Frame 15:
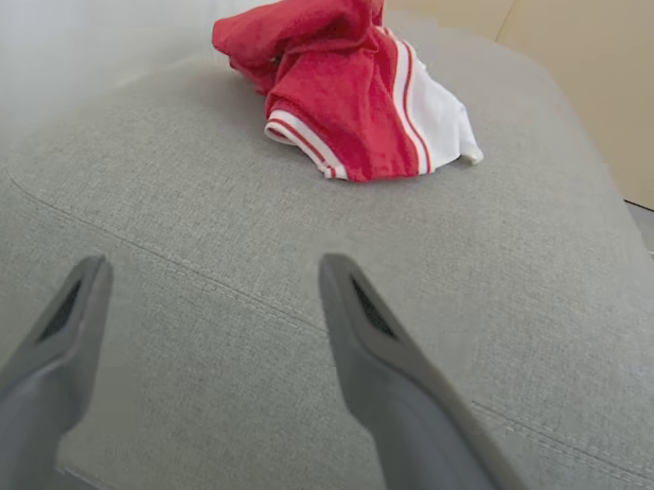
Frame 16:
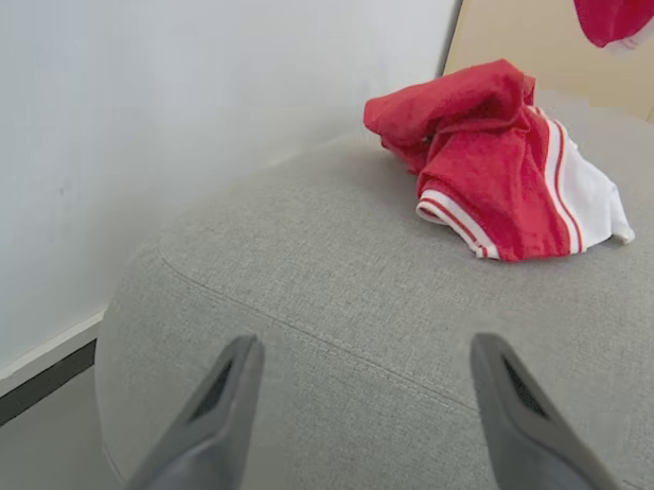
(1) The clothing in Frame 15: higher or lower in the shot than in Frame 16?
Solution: higher
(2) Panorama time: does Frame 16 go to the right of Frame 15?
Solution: no
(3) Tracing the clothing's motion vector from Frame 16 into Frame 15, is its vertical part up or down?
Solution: up
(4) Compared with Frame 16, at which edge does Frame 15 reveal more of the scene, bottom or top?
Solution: bottom
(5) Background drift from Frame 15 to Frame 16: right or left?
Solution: right
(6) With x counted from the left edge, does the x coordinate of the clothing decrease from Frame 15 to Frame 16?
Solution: no
